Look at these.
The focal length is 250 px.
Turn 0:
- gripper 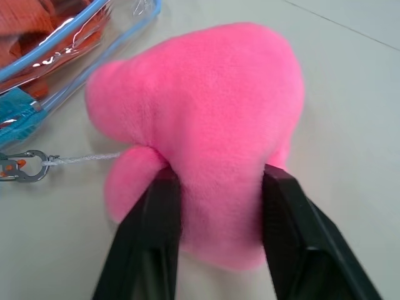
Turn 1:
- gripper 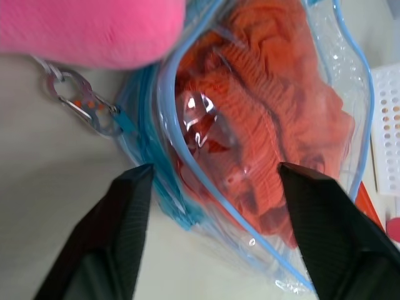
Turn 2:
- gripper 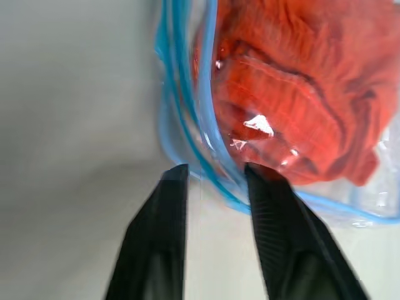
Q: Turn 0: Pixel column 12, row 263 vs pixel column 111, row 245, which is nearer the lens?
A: The nearer one is pixel column 111, row 245.
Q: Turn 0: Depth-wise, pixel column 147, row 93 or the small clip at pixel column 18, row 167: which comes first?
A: Pixel column 147, row 93 is the nearer one.
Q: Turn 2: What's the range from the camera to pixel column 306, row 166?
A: I'd estimate 12.5 centimetres.
